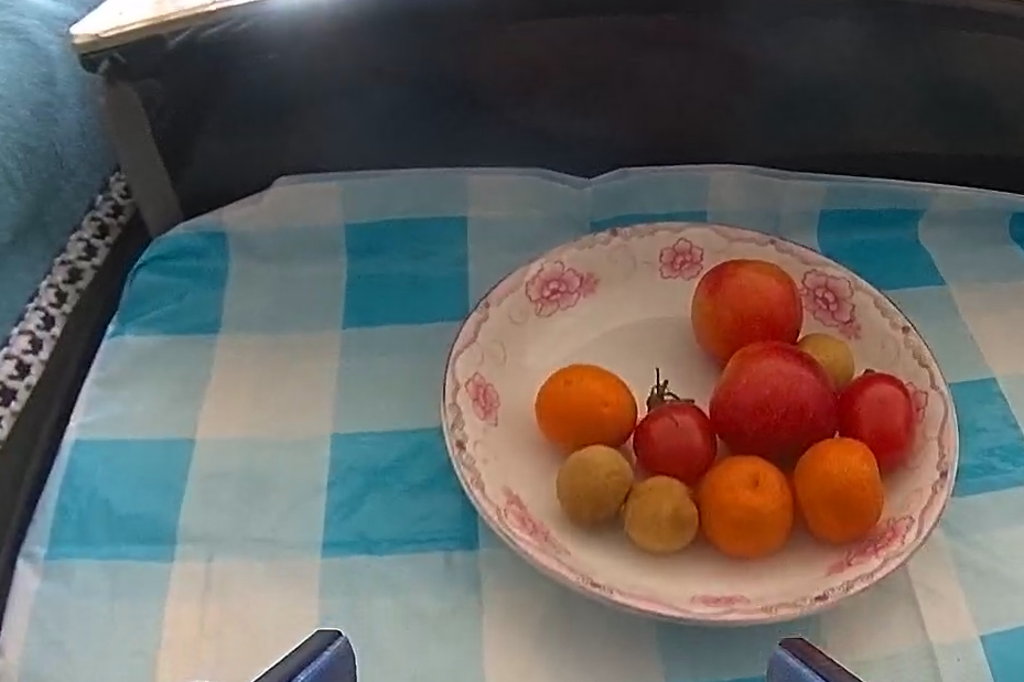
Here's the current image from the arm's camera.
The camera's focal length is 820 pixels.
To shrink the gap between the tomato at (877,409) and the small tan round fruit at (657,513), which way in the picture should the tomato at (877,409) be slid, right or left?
left
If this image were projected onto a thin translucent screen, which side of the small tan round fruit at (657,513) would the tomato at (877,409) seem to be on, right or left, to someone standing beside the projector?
right
